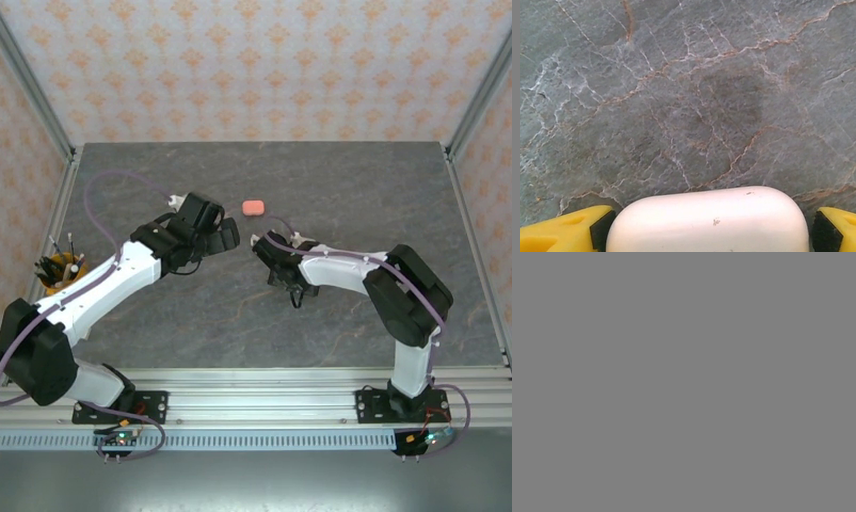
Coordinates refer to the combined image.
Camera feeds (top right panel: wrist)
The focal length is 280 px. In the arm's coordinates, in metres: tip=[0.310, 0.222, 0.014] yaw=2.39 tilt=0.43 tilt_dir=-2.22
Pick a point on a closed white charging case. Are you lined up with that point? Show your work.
Closed white charging case: at (708, 239)
Going straight down, the gripper lands at: (715, 220)
Error right in the image: about -0.001 m
Error up in the image: about 0.003 m
Image right, in the arm's axes = (cos(yaw), sin(yaw)) = (cos(2.39), sin(2.39)) = (-0.731, 0.683)
Image up, in the arm's axes = (-sin(yaw), cos(yaw)) = (-0.683, -0.731)
Move = error right * image right + error up * image up = -0.001 * (-0.731, 0.683) + 0.003 * (-0.683, -0.731) = (-0.001, -0.003) m
Goal = tip + move = (0.310, 0.222) + (-0.001, -0.003) = (0.309, 0.219) m
Length of the move = sqrt((-0.001)^2 + (-0.003)^2) = 0.003 m
Lined up (within 0.02 m)? 0.003 < 0.02, so yes
